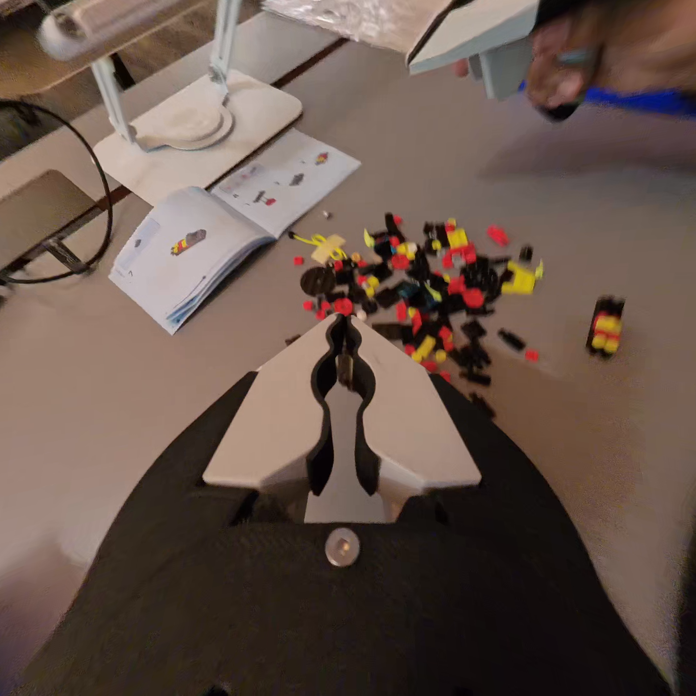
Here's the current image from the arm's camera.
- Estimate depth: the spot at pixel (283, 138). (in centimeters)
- Its depth is about 35 cm.
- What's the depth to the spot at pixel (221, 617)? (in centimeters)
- Maybe 4 cm.
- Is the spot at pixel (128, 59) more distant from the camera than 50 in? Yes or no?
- yes
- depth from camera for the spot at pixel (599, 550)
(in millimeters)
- 178 mm, roughly.
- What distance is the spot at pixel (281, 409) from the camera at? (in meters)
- 0.08 m.
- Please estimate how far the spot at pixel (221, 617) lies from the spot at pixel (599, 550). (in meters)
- Roughly 0.23 m.
